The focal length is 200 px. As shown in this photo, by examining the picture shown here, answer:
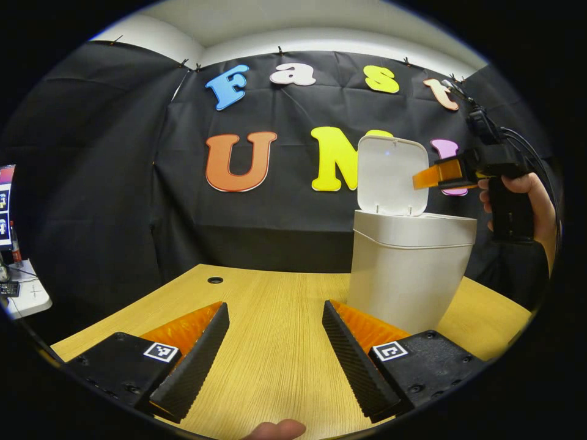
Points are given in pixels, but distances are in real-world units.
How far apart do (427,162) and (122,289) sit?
1.037 metres

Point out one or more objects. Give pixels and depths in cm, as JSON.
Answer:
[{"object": "bin", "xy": [409, 269], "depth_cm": 21.6}]

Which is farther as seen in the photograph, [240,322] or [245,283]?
[245,283]

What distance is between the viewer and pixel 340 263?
0.672 m

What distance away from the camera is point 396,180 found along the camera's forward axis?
1.208ft

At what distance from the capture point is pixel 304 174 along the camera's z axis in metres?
0.656

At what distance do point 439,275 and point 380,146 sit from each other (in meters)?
0.300

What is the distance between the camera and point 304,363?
0.227m

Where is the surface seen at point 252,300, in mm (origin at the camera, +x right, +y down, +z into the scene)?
(-95, 219, 420)

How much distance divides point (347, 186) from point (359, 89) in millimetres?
510

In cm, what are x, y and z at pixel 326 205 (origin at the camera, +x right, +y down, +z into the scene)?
(11.5, -5.6, 66.1)

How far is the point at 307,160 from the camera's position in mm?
653

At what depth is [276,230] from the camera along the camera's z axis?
2.191 ft

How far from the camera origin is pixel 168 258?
0.689 m

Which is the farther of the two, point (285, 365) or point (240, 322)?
point (240, 322)

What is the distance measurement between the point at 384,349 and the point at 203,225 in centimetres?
72.2

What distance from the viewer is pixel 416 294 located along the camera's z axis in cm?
22.0

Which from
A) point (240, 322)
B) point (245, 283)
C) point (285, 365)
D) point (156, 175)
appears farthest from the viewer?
point (156, 175)
